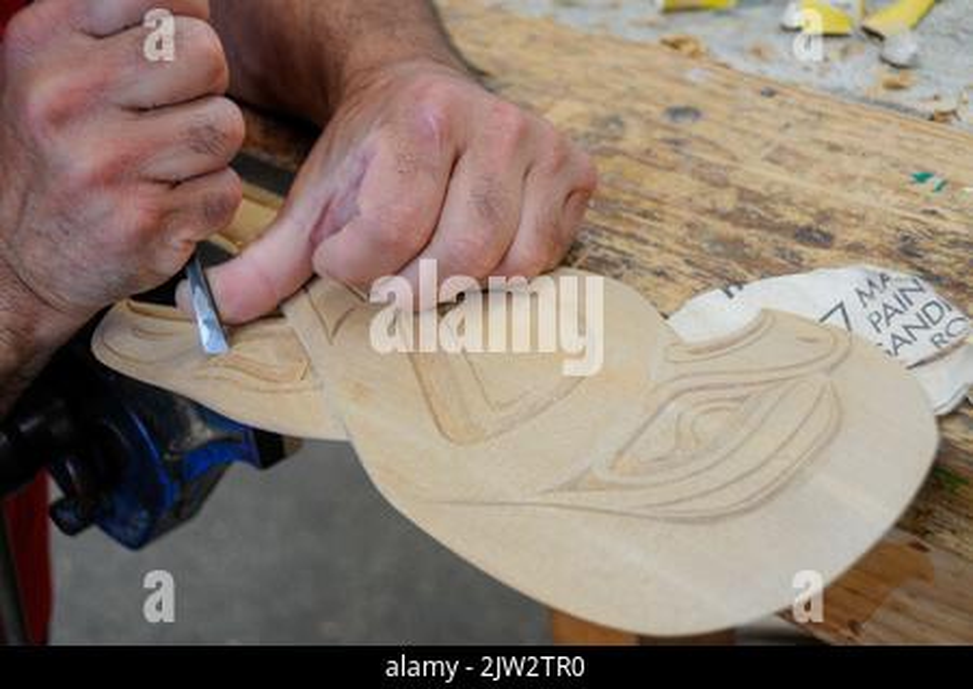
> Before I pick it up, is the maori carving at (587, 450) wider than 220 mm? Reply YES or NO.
NO
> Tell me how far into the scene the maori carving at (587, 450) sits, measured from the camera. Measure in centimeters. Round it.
approximately 48 cm
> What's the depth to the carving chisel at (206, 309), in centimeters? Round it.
approximately 54 cm
